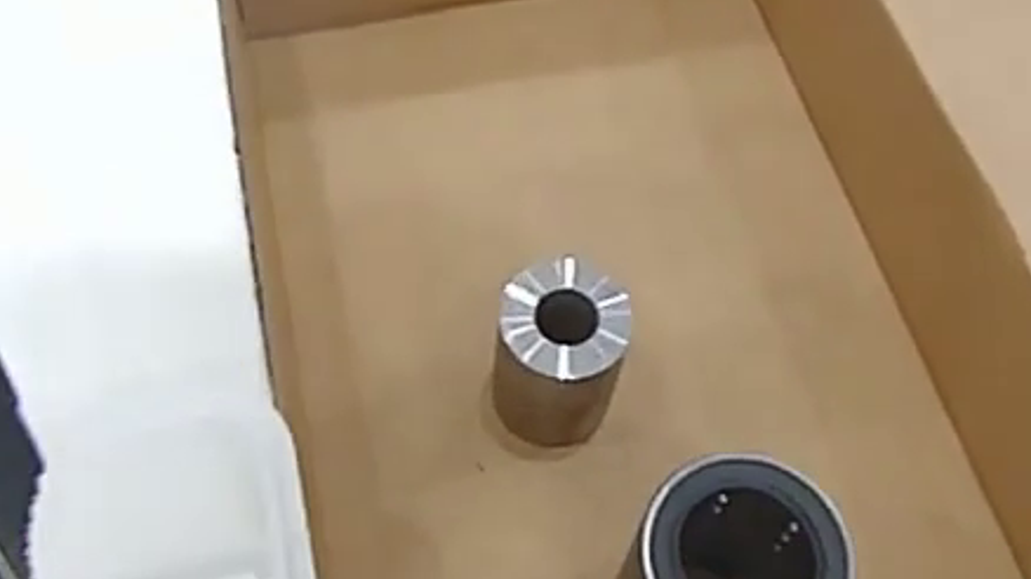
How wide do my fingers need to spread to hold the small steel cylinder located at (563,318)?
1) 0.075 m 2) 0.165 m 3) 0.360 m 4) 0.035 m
4)
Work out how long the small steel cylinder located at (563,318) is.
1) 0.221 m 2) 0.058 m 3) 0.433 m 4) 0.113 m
2)
